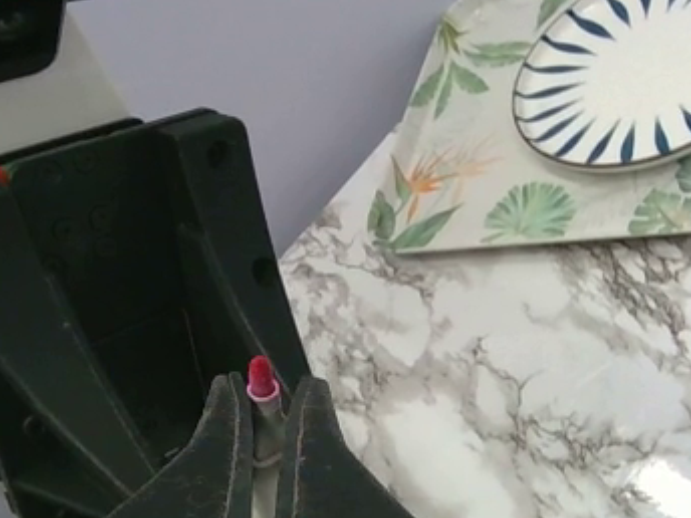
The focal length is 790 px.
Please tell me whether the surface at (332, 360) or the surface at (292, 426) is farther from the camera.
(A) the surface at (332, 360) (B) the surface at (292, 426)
(A) the surface at (332, 360)
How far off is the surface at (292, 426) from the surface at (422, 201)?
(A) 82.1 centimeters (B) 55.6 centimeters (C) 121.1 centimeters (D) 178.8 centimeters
(B) 55.6 centimeters
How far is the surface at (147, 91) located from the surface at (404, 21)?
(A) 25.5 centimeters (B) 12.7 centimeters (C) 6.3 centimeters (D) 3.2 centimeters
(A) 25.5 centimeters
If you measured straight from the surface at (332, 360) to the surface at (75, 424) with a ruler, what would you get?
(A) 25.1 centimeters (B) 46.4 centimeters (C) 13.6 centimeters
(B) 46.4 centimeters
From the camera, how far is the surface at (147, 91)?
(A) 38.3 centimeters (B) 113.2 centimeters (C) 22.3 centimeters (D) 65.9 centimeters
(D) 65.9 centimeters
